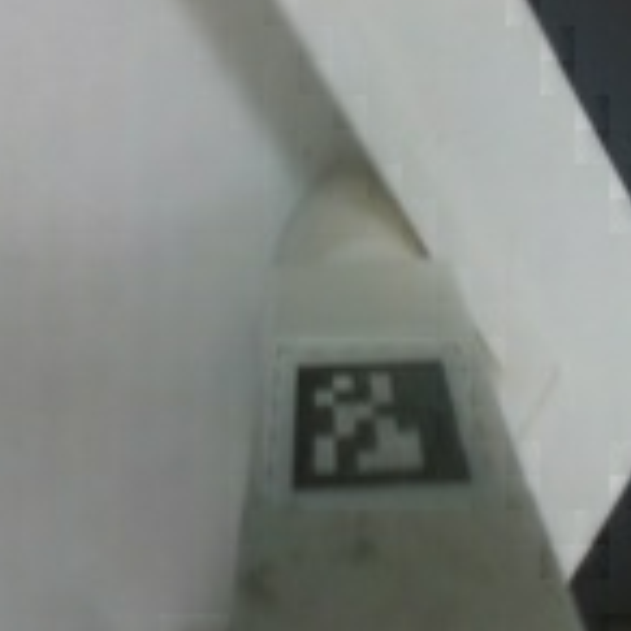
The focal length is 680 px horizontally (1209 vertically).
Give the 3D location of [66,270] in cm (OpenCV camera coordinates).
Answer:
(-5.1, -0.5, 14.4)

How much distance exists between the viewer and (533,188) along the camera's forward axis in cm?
11.5

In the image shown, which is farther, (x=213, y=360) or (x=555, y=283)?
(x=213, y=360)

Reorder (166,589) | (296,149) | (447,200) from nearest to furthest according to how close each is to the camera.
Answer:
(447,200)
(296,149)
(166,589)

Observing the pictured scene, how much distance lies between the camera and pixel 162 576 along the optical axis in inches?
6.26

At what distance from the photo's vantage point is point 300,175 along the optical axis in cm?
14.0

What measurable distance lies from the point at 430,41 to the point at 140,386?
77 mm

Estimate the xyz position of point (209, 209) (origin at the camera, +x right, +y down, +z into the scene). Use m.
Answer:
(-0.022, -0.012, 0.142)

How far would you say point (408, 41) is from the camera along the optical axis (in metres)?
0.109

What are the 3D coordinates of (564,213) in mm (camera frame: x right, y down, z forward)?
(43, -10, 117)

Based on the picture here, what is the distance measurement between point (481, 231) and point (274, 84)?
0.149ft

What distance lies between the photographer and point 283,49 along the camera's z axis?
135mm

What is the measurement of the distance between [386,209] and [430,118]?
1.6 centimetres

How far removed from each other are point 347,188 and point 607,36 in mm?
58

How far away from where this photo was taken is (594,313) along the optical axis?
0.121 m

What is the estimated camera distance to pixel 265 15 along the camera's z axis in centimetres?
13.4

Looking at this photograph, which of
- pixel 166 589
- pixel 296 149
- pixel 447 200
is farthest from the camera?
pixel 166 589

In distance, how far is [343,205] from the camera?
0.128 m

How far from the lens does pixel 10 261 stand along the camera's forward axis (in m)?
0.143

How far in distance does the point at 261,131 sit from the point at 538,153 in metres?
0.055

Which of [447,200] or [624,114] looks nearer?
[447,200]

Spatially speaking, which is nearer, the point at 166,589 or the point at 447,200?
the point at 447,200
